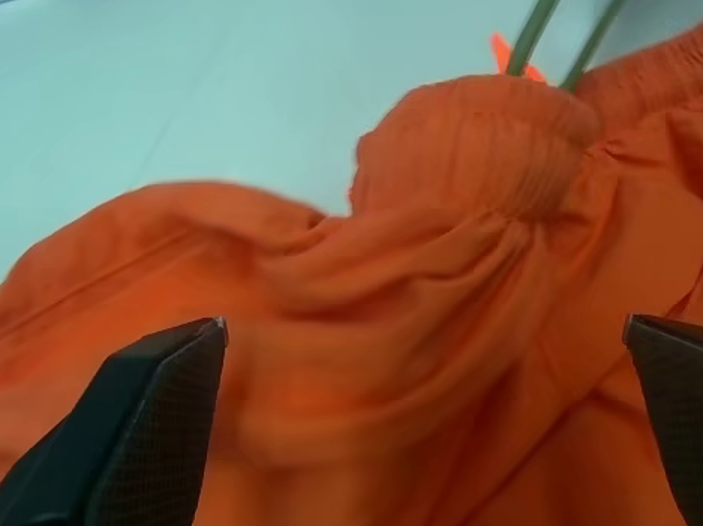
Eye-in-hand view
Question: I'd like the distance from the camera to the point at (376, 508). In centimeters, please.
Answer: 13.4

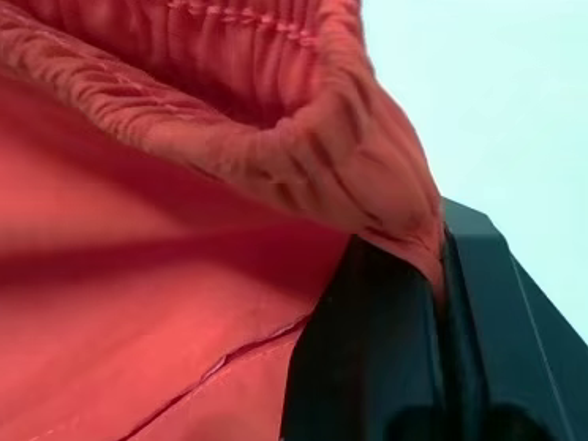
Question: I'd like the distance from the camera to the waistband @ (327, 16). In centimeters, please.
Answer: 6.7

